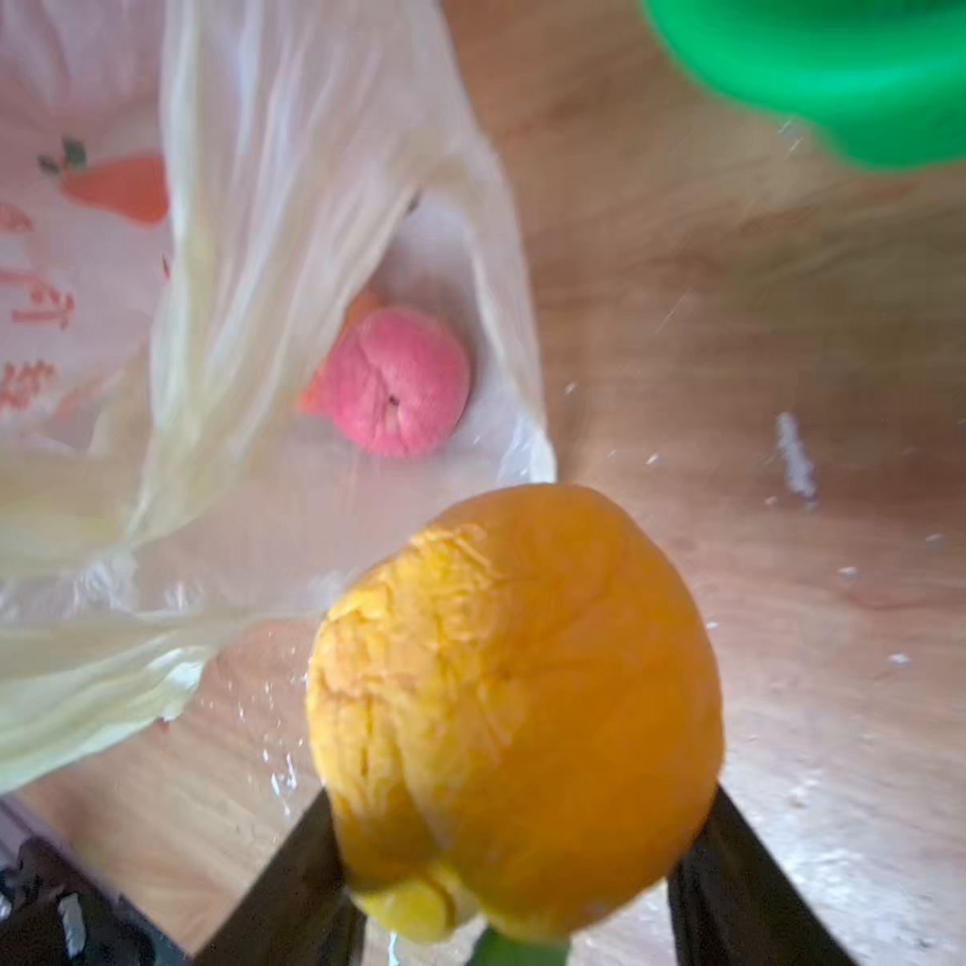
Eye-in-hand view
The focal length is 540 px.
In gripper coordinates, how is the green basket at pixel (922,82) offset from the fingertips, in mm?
70 mm to the right / 103 mm up / 53 mm forward

